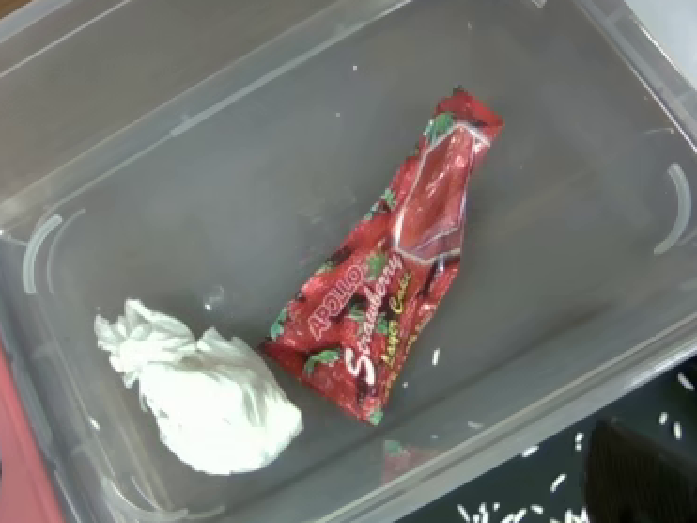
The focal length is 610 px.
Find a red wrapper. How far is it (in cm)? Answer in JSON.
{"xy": [346, 328], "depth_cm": 24.2}
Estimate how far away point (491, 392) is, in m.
0.238
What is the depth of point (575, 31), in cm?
27.0
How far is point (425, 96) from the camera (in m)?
0.274
